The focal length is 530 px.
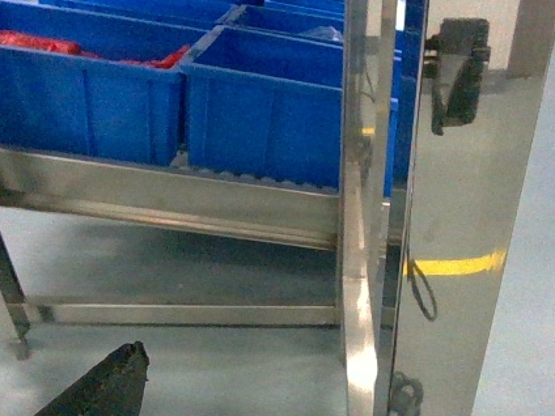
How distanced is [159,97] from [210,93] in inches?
3.15

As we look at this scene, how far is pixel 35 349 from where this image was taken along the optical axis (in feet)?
3.061

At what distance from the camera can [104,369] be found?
3.61 inches

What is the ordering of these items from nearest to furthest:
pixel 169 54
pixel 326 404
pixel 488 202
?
pixel 488 202 < pixel 326 404 < pixel 169 54

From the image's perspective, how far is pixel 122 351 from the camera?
98 millimetres

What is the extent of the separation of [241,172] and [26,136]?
1.170 feet

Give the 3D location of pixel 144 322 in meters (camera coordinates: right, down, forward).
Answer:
(-0.241, 0.210, 0.960)

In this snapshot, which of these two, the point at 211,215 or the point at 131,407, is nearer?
the point at 131,407

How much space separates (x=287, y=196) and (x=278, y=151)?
81 millimetres

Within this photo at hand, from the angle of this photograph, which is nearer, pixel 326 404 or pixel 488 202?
pixel 488 202

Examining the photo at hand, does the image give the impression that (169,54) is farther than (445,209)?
Yes

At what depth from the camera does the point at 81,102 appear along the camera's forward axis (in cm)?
85.5

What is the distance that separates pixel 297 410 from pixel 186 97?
528mm

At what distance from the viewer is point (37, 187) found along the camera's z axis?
2.904ft

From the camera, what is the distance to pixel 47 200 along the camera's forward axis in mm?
897

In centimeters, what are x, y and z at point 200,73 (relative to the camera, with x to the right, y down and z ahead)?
(-11.5, -20.2, 81.6)

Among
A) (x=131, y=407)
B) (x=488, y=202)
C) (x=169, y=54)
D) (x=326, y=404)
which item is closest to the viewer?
(x=131, y=407)

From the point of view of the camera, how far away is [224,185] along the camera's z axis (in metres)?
0.857

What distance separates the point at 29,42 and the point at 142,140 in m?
0.406

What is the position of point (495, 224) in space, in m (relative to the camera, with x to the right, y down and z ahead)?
(0.076, 0.006, 0.179)

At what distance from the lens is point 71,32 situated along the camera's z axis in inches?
44.44

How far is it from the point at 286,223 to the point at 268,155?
0.117m

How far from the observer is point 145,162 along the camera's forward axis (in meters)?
0.905
